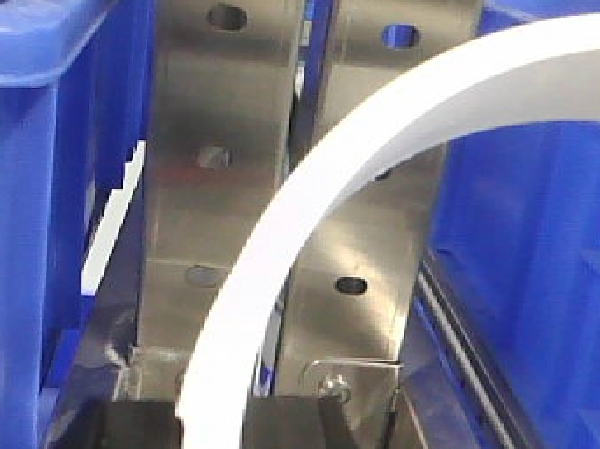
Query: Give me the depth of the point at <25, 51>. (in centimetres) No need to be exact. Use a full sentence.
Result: The distance from the camera to the point at <25, 51> is 20 centimeters.
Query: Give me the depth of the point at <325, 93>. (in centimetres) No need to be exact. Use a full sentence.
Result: The distance from the camera to the point at <325, 93> is 28 centimeters.
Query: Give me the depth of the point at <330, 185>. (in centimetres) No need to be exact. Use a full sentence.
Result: The distance from the camera to the point at <330, 185> is 12 centimeters.
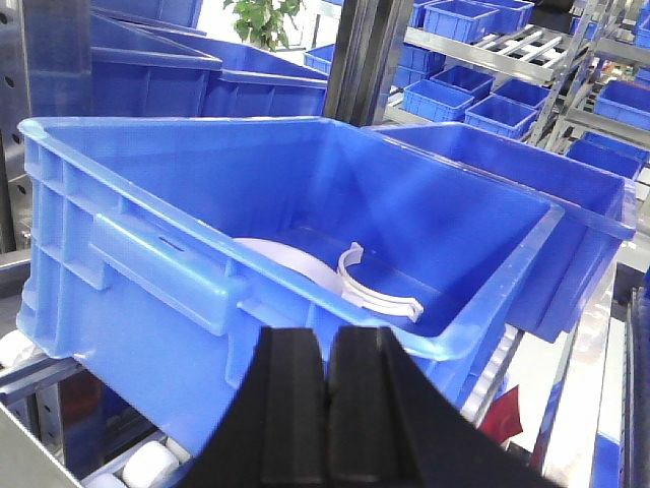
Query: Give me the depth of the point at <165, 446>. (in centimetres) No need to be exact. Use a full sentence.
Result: The distance from the camera to the point at <165, 446> is 34 centimeters.
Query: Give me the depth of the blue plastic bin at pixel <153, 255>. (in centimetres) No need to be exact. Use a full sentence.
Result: The distance from the camera to the blue plastic bin at pixel <153, 255> is 27 centimeters.
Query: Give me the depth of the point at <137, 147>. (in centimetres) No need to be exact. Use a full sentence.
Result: The distance from the camera to the point at <137, 147> is 42 centimeters.
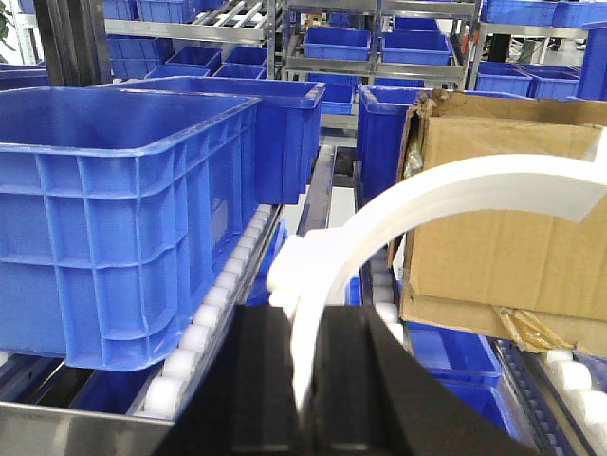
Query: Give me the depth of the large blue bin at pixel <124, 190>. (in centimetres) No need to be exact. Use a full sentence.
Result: The distance from the camera to the large blue bin at pixel <124, 190> is 30 centimeters.
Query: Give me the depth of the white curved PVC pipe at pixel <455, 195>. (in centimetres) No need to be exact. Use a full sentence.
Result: The distance from the camera to the white curved PVC pipe at pixel <455, 195> is 13 centimeters.
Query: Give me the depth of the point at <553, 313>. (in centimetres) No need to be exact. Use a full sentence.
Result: The distance from the camera to the point at <553, 313> is 41 centimeters.
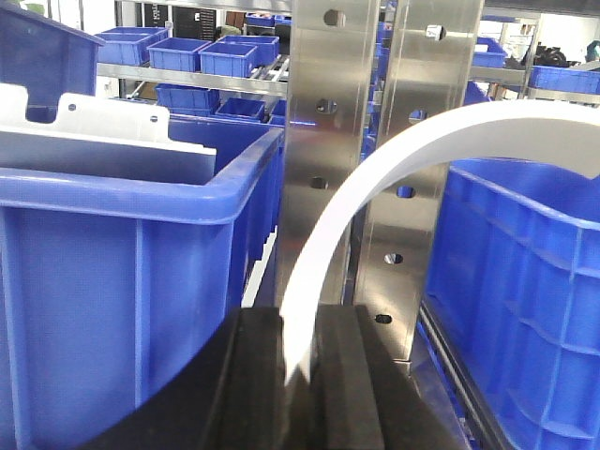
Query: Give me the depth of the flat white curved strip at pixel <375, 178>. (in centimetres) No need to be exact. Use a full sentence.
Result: The distance from the camera to the flat white curved strip at pixel <375, 178> is 12 centimeters.
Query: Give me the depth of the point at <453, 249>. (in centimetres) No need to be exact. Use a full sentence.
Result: The distance from the camera to the point at <453, 249> is 48 centimeters.
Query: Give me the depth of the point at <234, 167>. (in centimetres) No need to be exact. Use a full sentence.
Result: The distance from the camera to the point at <234, 167> is 28 centimeters.
